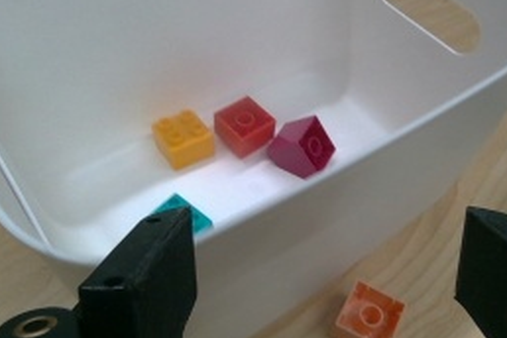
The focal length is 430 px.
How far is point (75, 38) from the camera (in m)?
0.229
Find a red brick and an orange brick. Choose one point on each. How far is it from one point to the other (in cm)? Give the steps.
Red brick: pixel (244, 126), depth ≈ 29.4 cm
Orange brick: pixel (183, 140), depth ≈ 28.3 cm
Gap in the image plane ≈ 4.1 cm
Depth gap = 29.4 - 28.3 = 1.1 cm
Distance = √(gap in the image plane² + depth gap²) = √(4.1² + 1.1²) = 4.2 cm
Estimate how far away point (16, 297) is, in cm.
23.9
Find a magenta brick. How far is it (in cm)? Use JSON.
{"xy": [303, 146], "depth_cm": 28.5}
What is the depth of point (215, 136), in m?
0.313
